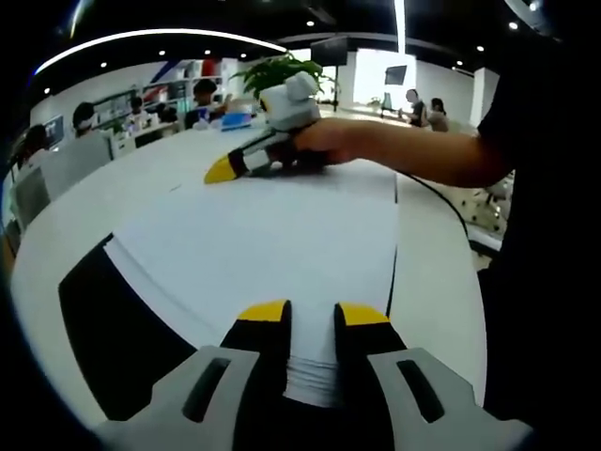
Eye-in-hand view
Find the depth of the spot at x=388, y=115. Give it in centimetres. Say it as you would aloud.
Two hundred seventy-five centimetres
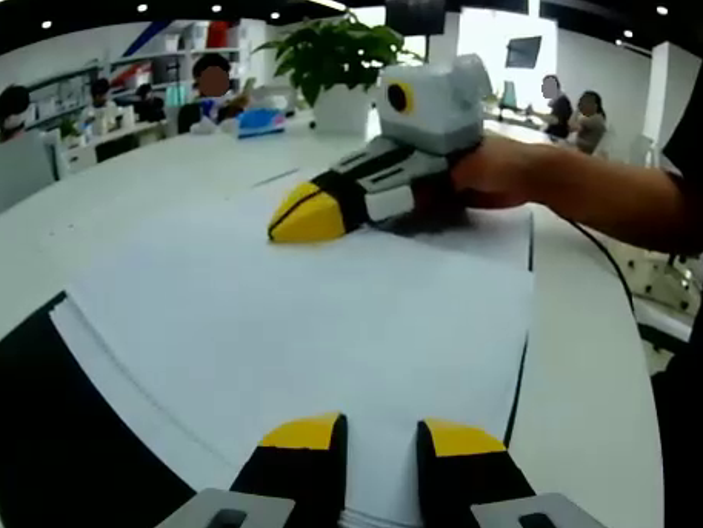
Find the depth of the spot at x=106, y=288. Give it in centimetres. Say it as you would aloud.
Twenty centimetres
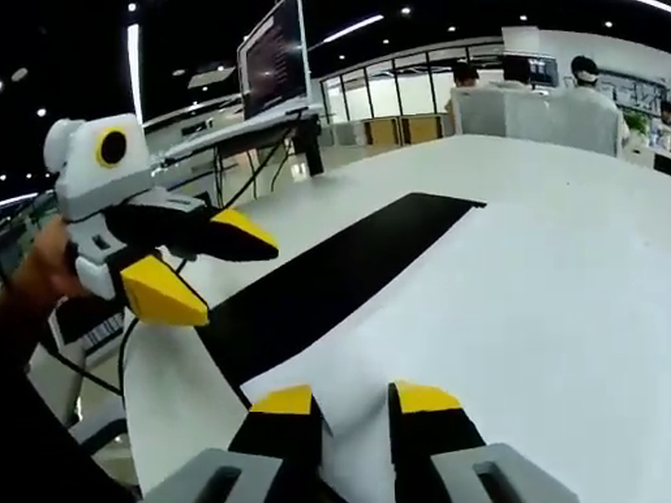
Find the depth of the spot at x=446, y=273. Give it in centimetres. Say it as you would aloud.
Nineteen centimetres
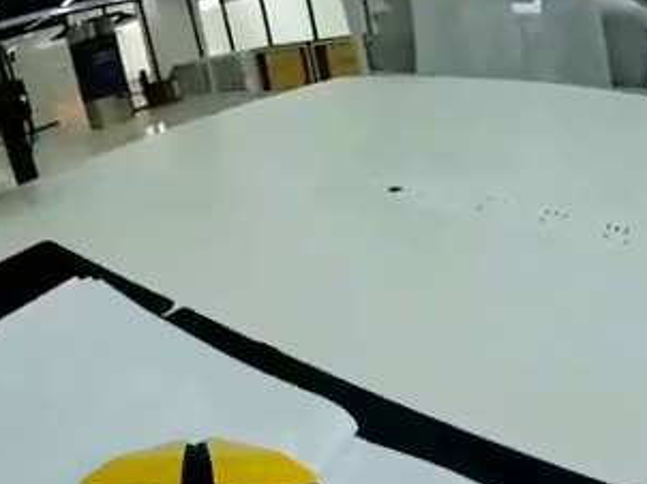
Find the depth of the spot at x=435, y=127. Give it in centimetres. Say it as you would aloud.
Forty-eight centimetres
